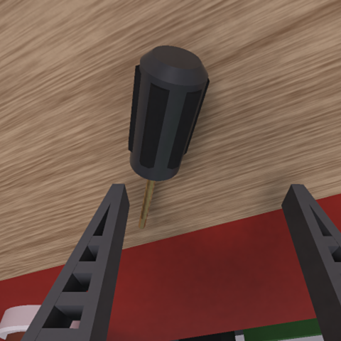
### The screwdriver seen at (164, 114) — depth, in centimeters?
~7.2 cm

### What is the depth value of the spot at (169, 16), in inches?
~2.8 in

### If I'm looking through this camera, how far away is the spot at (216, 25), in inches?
~2.9 in

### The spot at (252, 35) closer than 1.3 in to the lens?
Nope

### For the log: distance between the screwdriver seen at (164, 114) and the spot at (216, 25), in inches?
~1.2 in

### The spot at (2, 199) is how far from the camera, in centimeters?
~13.6 cm

